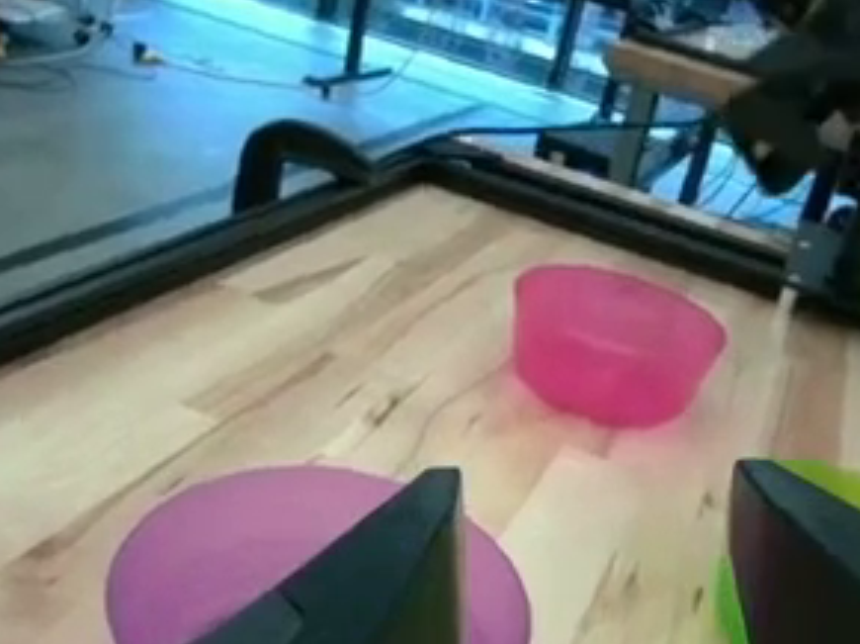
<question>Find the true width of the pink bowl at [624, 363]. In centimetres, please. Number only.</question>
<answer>10.1</answer>
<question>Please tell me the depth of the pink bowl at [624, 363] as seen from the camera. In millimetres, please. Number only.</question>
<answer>477</answer>
